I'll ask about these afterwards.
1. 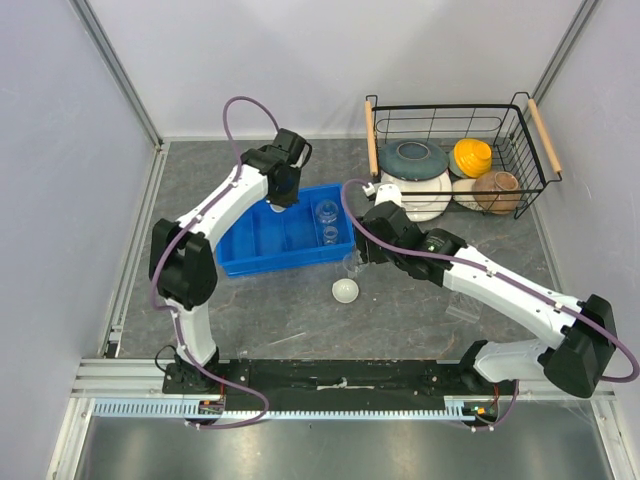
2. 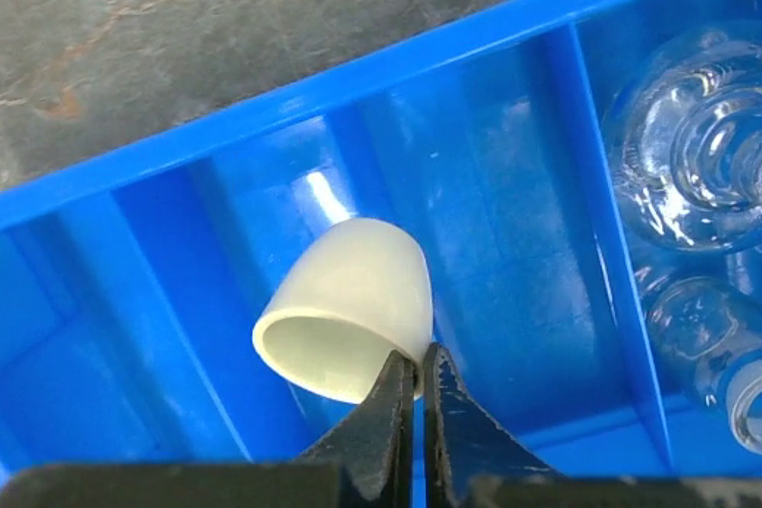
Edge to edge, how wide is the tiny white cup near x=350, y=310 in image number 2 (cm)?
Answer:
4.0 centimeters
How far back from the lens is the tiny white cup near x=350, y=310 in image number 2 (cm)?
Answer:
13.1 centimeters
